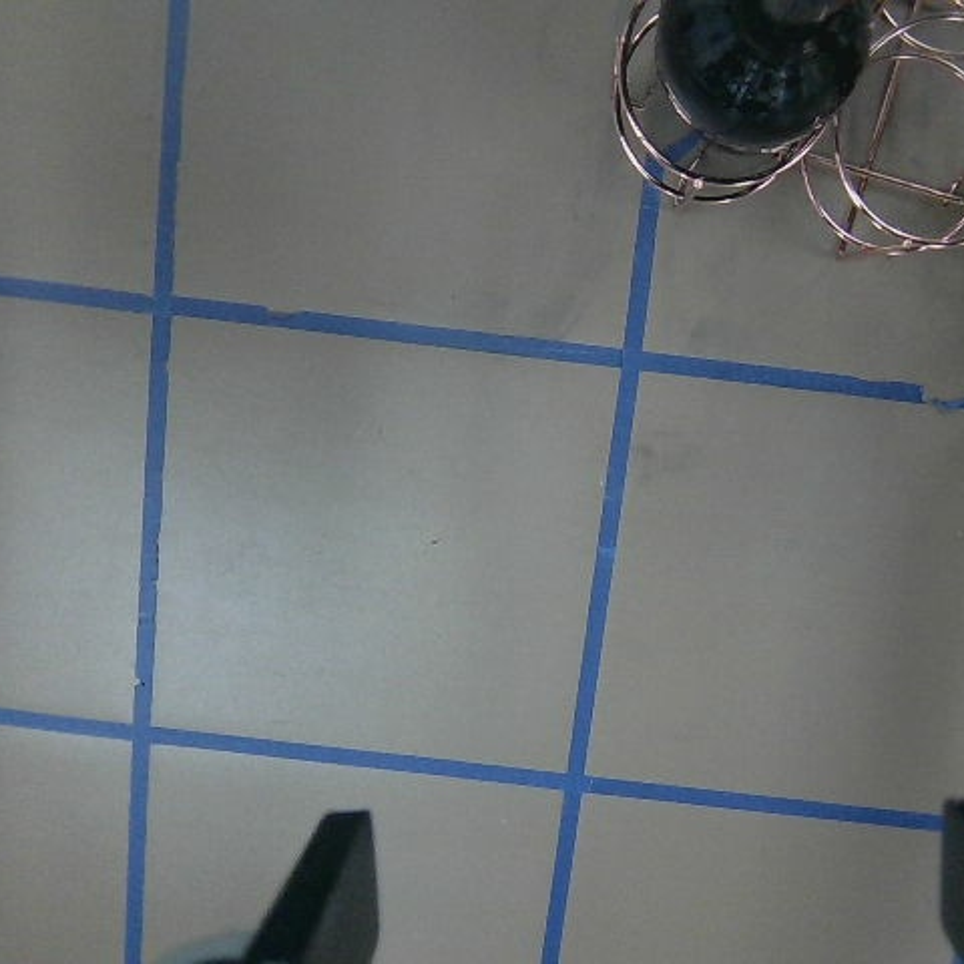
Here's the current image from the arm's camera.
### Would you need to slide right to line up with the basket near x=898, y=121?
Yes

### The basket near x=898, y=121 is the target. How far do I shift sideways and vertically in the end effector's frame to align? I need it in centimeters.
You'd move 14.4 cm right and 20.9 cm up.

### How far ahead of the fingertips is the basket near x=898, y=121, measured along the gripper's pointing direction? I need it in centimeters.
Estimated 32.1 cm.

